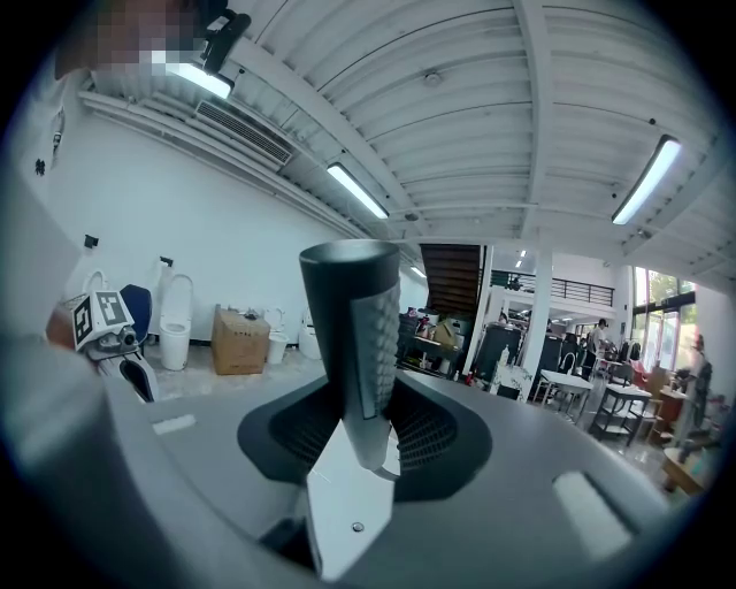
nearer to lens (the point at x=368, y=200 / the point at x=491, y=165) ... point at x=491, y=165
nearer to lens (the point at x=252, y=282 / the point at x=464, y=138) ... point at x=464, y=138
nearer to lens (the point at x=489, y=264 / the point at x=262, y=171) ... point at x=262, y=171
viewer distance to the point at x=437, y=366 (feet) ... 9.3
